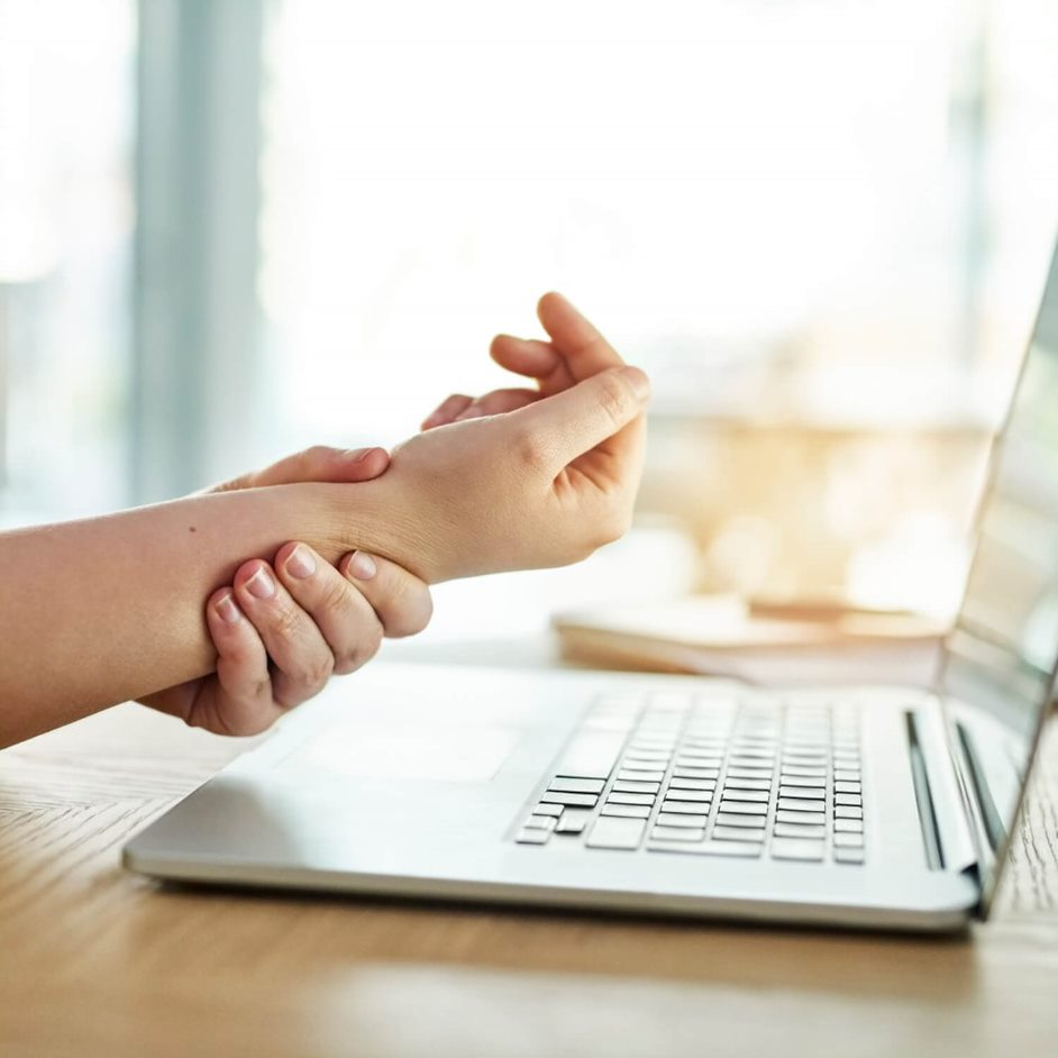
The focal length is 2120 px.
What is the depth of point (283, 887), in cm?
62.5
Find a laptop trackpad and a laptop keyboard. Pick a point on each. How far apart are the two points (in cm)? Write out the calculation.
Laptop trackpad: at (411, 753), depth ≈ 74.7 cm
Laptop keyboard: at (707, 780), depth ≈ 70.0 cm
Difference in the image plane ≈ 10.0 cm
Depth difference = 74.7 - 70.0 = 4.7 cm
Straight-line distance = √(difference in the image plane² + depth difference²) = √(10.0² + 4.7²) = 11.0 cm
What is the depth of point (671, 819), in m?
0.654
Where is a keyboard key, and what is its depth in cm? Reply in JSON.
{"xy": [713, 848], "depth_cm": 63.0}
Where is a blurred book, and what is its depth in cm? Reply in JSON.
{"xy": [751, 639], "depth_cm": 104.5}
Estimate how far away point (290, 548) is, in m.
0.767
